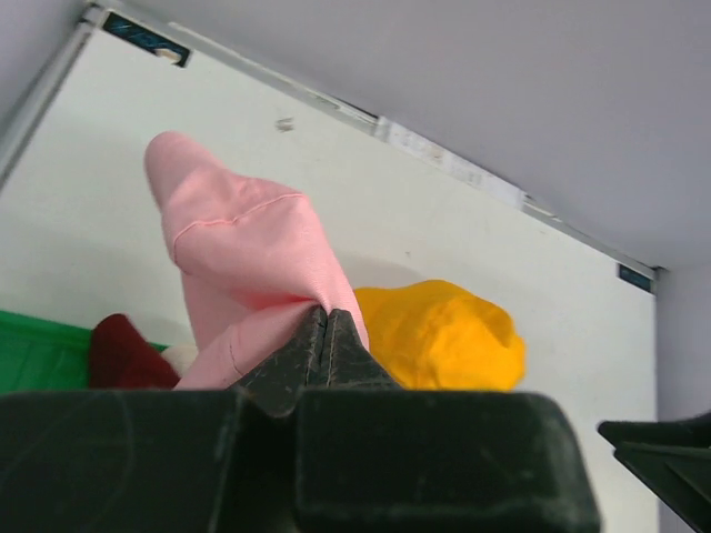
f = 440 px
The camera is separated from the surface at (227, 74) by 625 millimetres.
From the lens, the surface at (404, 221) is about 692 millimetres away.
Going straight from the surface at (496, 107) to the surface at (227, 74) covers 400 millimetres.
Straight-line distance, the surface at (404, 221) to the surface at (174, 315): 368 millimetres.
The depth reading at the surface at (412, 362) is 395 millimetres.
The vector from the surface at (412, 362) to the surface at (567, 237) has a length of 596 millimetres.
